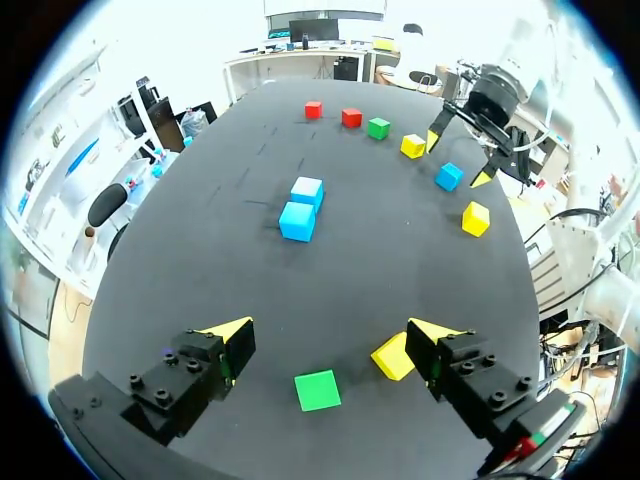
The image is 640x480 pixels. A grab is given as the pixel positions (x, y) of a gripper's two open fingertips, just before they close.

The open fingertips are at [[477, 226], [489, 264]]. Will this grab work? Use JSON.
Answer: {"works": false, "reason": "finger_hits_object"}

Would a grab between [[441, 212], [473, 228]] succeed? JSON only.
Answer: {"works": false, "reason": "finger_hits_object"}

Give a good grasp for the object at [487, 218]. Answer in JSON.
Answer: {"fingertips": [[457, 215], [486, 230]]}

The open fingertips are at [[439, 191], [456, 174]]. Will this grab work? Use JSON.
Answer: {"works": true}

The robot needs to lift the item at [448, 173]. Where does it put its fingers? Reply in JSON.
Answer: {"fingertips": [[431, 173], [460, 192]]}

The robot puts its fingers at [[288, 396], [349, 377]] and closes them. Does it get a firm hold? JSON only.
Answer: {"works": true}

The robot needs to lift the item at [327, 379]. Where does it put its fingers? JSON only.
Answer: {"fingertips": [[289, 392], [348, 381]]}

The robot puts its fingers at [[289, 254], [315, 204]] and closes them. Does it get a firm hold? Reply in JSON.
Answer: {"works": false, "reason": "blocked"}

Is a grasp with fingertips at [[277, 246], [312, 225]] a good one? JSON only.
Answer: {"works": false, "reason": "finger_hits_object"}

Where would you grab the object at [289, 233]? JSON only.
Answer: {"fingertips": [[277, 223], [322, 230]]}

